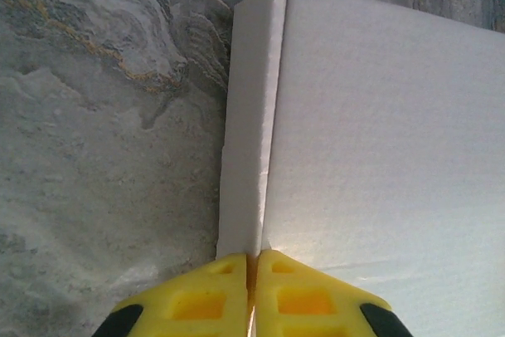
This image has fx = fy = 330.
- Q: Based on the wrist camera image, which vertical direction must the end effector shift to point directly at the paper box at (372, 132)? Reply in plain English.
- In the wrist camera frame, the gripper points at the paper box at (372, 132) by going up.
- How far forward until the jaws are level with the paper box at (372, 132)? Reply in plain English.
- Ignoring sideways offset, the paper box at (372, 132) is ahead of the fingertips along the tool axis by 0.031 meters.
- Sideways move to line up with the paper box at (372, 132), please. Reply in plain English.
- The arm's lateral step to align the jaws with the paper box at (372, 132) is 0.041 meters right.
